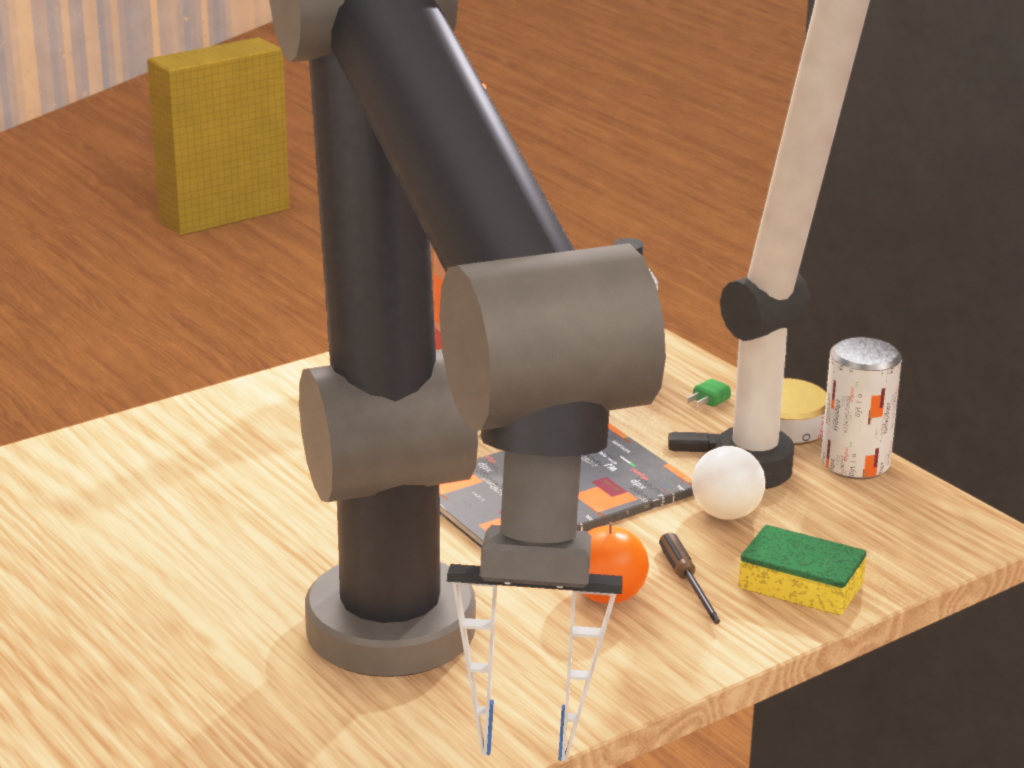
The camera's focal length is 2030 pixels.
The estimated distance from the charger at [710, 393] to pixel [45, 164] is 362 cm.
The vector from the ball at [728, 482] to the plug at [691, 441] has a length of 15 cm.
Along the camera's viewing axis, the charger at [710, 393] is 205 cm out.
